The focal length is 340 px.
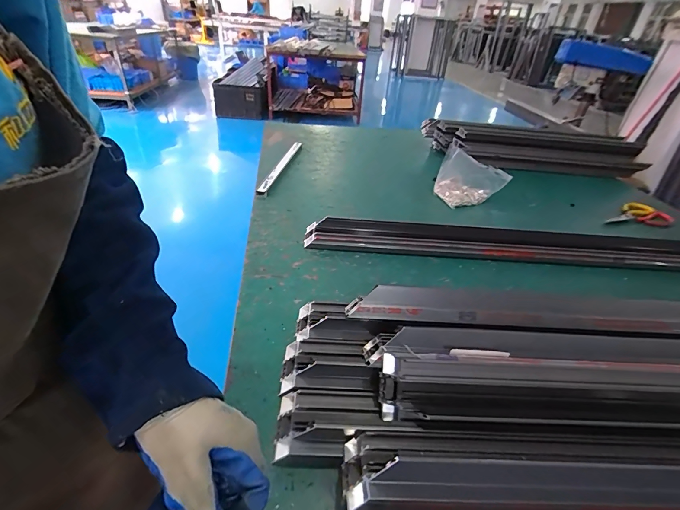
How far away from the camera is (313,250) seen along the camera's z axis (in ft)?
2.24

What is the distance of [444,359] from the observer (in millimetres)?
381

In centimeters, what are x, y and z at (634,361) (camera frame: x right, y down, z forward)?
(36.3, 13.2, 41.9)

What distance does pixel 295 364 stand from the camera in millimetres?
440

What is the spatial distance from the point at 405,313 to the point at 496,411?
15.0cm

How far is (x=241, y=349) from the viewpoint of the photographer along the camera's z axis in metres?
0.47

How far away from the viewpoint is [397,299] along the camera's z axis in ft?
1.52

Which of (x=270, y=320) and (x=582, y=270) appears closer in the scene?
(x=270, y=320)

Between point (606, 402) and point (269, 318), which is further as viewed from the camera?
point (269, 318)

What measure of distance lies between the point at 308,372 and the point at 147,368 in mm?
229

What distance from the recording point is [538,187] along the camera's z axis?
1.03 metres

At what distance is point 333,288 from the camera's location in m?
0.59

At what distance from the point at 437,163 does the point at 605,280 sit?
73.6cm

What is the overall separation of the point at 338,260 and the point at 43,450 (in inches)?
18.99

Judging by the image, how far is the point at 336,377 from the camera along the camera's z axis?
1.393ft

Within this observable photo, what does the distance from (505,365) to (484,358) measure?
0.077 ft

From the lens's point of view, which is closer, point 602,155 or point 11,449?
point 11,449

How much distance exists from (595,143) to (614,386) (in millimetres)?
1068

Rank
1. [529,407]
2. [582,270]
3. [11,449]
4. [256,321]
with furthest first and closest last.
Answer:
[582,270] → [256,321] → [529,407] → [11,449]

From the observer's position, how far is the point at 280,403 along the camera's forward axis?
16.32 inches

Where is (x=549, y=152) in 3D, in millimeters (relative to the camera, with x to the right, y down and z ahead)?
(725, -355, 1179)

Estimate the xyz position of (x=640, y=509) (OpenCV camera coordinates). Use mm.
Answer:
(265, 225, 300)

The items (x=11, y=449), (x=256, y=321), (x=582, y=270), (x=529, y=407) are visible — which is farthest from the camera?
(x=582, y=270)
